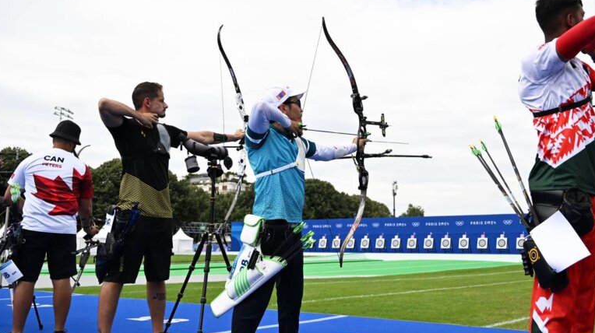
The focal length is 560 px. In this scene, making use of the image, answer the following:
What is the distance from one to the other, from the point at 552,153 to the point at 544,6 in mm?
774

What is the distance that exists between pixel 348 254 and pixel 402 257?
4.32m

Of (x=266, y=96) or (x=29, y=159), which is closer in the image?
(x=266, y=96)

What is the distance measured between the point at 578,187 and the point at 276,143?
195 centimetres

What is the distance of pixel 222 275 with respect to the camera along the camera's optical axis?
16.2m

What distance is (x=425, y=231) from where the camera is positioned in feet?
106

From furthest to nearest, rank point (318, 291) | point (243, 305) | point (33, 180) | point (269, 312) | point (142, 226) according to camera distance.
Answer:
point (318, 291) → point (269, 312) → point (33, 180) → point (142, 226) → point (243, 305)

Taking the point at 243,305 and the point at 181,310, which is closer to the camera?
the point at 243,305

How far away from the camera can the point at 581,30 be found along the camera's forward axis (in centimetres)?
248

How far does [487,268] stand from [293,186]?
60.8ft

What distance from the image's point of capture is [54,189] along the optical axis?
520cm

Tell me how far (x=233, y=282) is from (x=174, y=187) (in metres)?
61.1

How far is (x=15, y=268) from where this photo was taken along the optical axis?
509 centimetres

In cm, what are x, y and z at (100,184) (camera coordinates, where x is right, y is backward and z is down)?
(-1882, -5496, 170)

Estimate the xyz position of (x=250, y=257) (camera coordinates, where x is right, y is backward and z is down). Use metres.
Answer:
(-0.31, -3.73, 0.60)

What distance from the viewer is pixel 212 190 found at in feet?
14.4

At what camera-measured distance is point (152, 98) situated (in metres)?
4.59

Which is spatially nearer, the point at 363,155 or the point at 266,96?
the point at 266,96

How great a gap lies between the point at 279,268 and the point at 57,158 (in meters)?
2.74

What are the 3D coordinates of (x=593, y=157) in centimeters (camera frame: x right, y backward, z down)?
(140, -263, -4)

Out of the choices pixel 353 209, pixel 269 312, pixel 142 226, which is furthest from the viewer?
pixel 353 209

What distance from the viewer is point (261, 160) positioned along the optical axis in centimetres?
384

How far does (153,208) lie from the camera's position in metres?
4.44
